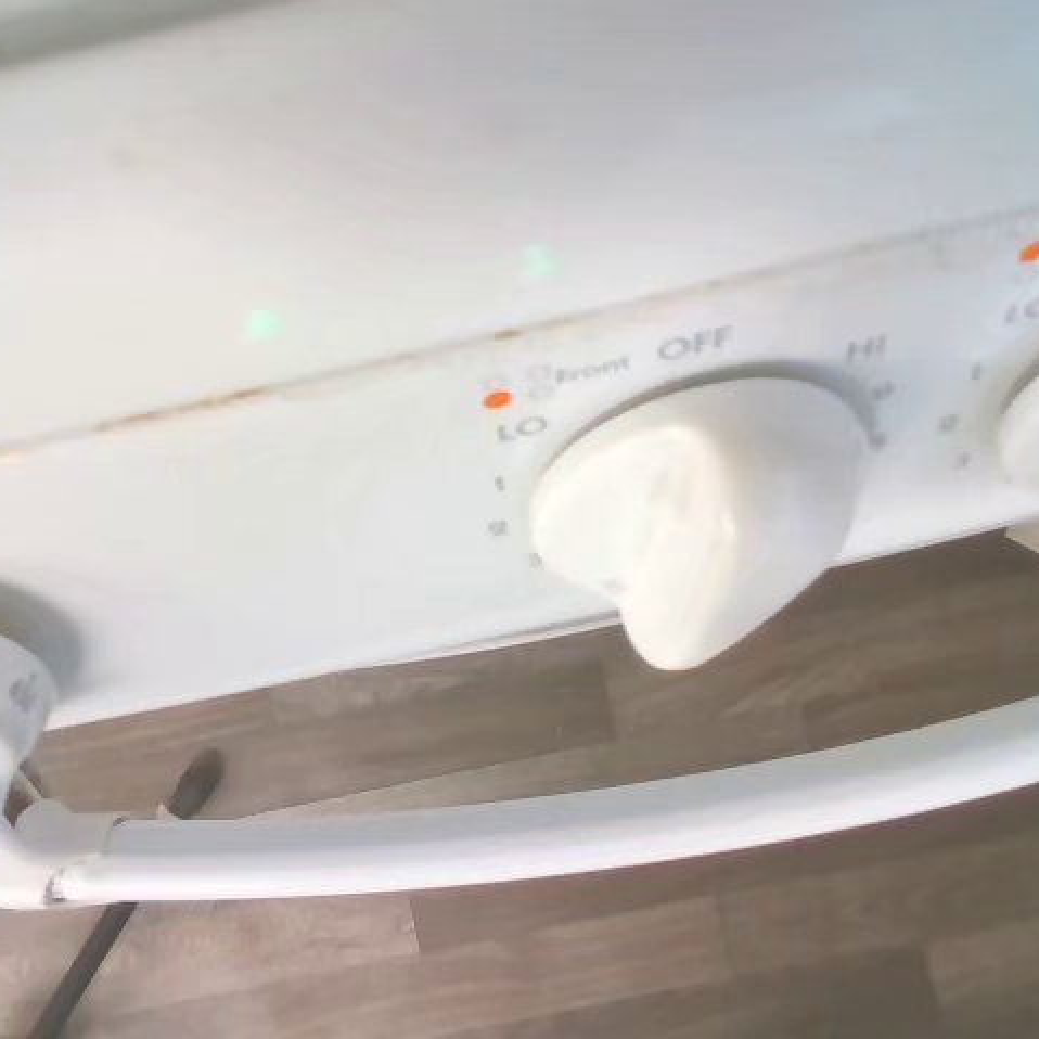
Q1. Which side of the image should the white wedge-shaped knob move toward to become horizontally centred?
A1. Left

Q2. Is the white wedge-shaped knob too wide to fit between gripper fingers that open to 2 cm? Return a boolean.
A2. True

